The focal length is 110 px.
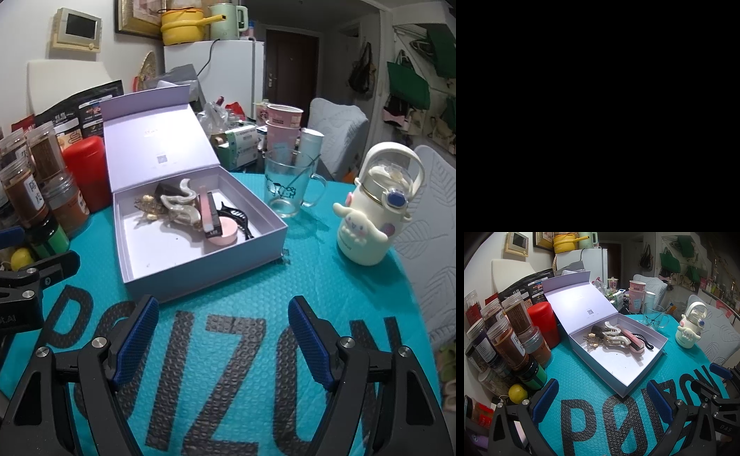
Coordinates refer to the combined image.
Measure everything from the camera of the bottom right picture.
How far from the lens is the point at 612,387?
240 mm

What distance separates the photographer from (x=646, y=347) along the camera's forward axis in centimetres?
33.8

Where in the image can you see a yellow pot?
(563, 243)

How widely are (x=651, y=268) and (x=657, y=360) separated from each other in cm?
218.2

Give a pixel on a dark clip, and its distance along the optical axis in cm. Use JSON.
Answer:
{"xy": [597, 331], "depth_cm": 34.0}

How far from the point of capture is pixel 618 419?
18.9cm

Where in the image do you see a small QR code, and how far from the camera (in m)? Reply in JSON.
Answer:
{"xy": [590, 312], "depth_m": 0.358}

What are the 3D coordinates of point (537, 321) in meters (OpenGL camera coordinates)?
(-0.191, 0.081, -0.265)

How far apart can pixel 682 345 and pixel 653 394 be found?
1.200 ft

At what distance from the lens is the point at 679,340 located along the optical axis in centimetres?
33.5

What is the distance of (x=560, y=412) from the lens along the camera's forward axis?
20.1 cm

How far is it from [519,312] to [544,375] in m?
0.179

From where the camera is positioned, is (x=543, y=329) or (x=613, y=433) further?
(x=543, y=329)

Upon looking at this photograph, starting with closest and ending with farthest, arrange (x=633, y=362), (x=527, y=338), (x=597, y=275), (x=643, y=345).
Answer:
(x=527, y=338), (x=643, y=345), (x=633, y=362), (x=597, y=275)

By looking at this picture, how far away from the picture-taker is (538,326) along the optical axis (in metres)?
0.274

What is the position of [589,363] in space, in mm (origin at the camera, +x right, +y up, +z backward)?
(-32, -40, -280)

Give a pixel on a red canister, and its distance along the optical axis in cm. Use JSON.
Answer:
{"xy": [543, 323], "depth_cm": 28.3}

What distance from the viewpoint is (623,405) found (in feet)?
0.699

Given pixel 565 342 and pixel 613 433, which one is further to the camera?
pixel 565 342

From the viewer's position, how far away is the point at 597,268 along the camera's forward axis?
2.728 ft

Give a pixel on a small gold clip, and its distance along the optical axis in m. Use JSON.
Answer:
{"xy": [592, 340], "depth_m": 0.325}

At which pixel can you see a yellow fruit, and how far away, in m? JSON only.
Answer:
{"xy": [517, 393], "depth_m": 0.183}

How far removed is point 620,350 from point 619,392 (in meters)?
0.145
